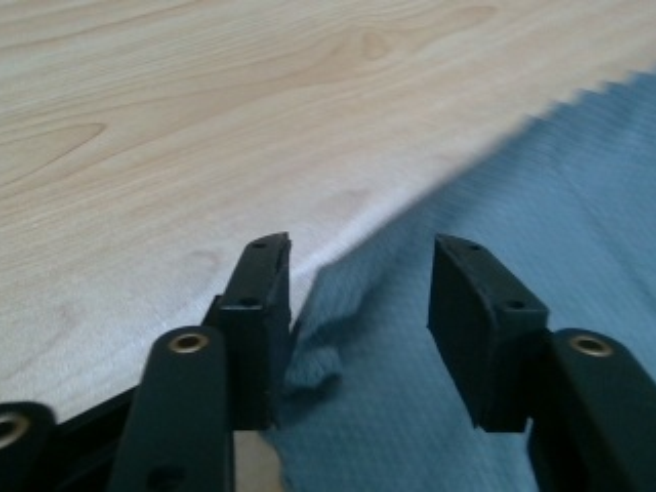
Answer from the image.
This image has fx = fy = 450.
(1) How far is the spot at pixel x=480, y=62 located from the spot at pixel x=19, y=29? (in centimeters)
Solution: 18.1 centimeters
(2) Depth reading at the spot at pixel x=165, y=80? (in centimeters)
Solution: 16.2 centimeters
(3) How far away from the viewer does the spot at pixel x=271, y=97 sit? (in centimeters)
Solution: 16.2 centimeters
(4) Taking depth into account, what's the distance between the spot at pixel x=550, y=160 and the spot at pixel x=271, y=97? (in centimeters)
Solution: 10.1 centimeters
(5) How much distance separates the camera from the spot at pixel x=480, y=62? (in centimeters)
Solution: 17.5 centimeters
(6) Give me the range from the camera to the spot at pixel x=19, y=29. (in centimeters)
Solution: 17.0 centimeters
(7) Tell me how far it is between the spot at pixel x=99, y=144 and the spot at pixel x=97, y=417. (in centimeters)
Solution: 11.3 centimeters
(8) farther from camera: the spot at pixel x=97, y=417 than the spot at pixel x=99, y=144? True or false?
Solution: False
